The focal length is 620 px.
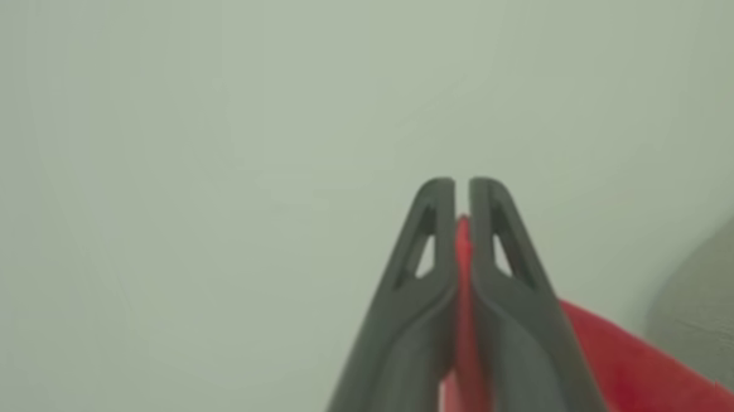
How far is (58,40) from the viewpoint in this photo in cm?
47.3

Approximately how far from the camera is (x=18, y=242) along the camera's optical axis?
493 millimetres

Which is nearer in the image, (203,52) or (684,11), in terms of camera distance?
(203,52)

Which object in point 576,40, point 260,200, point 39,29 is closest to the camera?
point 39,29

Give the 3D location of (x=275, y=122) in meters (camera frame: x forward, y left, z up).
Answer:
(0.541, 0.076, 0.070)

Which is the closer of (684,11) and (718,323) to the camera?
(718,323)

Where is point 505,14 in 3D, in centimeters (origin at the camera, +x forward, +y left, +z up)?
(59.7, -13.8, 19.1)

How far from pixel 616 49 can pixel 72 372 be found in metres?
0.59

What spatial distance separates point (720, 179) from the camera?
735 millimetres

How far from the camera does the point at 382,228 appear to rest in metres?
0.59

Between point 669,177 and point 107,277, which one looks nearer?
point 107,277

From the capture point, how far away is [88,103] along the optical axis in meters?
0.49

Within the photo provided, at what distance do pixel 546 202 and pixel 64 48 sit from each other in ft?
1.50

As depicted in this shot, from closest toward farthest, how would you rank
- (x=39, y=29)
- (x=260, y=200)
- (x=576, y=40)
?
(x=39, y=29)
(x=260, y=200)
(x=576, y=40)

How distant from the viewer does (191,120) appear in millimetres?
516

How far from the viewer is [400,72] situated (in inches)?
22.47

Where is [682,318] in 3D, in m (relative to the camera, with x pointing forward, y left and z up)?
(0.597, -0.313, -0.115)

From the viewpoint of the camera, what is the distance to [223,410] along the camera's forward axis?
1.855 ft

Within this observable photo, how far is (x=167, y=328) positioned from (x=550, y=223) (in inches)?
14.80

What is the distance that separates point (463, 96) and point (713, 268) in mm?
317

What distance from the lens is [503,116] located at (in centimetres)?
61.6

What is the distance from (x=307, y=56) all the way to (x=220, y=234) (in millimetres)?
165

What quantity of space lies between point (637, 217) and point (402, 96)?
32.9cm
